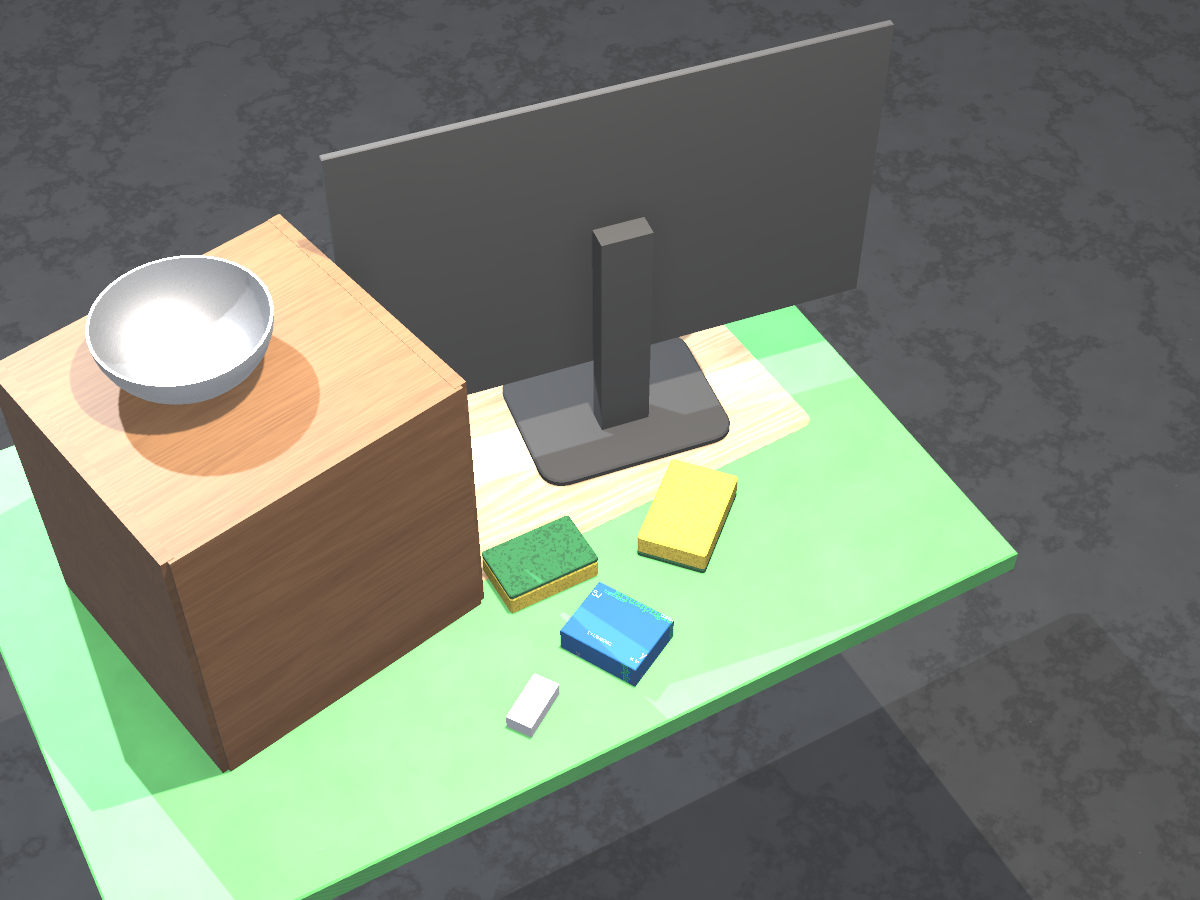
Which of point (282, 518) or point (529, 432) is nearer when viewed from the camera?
point (282, 518)

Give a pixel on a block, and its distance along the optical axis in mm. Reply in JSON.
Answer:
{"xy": [532, 705], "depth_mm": 1734}

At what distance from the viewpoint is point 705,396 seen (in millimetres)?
2010

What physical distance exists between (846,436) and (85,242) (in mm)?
2033

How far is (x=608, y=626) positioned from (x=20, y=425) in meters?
0.584

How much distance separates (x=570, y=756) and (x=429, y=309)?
456mm

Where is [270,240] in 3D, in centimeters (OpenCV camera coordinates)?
(-31.2, -19.9, 172.1)

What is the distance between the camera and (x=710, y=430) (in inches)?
77.81

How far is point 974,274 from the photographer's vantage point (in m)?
3.461

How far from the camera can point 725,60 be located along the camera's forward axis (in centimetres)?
170.2

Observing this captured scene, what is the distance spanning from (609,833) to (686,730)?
8.42 inches

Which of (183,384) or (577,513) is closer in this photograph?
(183,384)

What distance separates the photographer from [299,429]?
1563 mm

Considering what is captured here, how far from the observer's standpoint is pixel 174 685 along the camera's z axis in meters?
1.675

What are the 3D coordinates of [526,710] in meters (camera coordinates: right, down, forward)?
(-0.070, 0.248, 1.730)

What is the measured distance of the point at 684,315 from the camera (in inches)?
76.05

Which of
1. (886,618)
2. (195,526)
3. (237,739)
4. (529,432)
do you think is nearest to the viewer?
(195,526)

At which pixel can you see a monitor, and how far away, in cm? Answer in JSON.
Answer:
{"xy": [619, 237], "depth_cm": 178.2}

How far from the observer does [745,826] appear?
2684 millimetres
